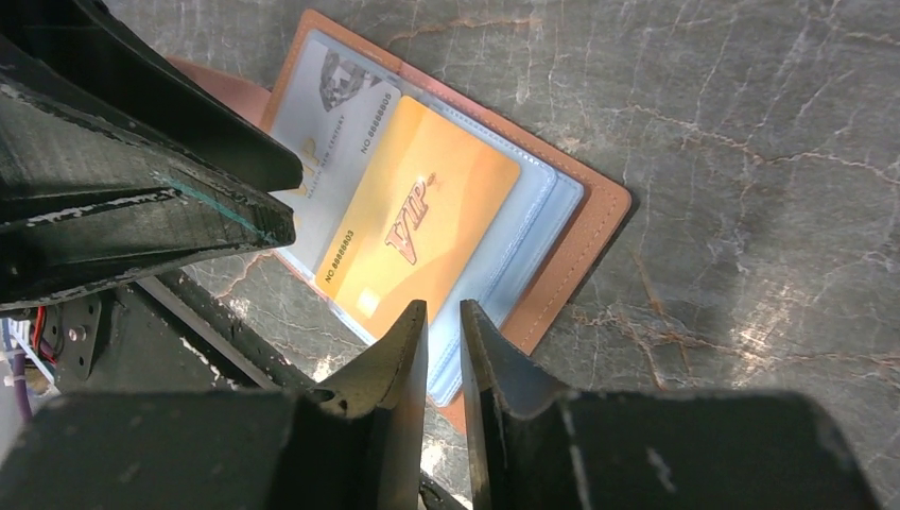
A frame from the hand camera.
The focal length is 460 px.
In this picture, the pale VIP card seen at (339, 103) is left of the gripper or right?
The answer is left.
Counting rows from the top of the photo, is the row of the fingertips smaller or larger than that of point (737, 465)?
The row number is smaller for the fingertips.
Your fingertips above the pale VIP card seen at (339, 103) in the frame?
No.
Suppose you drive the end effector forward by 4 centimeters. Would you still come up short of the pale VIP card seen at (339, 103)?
yes
